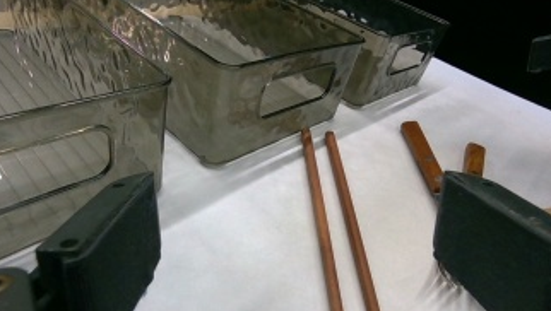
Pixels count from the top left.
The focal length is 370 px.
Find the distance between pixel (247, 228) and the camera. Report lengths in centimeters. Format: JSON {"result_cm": 21.8}
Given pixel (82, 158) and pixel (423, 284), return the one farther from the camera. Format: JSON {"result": "pixel (423, 284)"}
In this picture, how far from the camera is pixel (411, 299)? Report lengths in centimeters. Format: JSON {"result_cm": 20.3}
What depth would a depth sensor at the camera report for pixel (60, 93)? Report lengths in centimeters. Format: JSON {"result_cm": 28.0}
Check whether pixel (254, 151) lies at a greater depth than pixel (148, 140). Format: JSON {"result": true}
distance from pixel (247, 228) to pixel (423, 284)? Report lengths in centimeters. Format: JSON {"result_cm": 10.7}
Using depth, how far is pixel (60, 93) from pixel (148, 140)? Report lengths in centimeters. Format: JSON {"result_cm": 13.8}
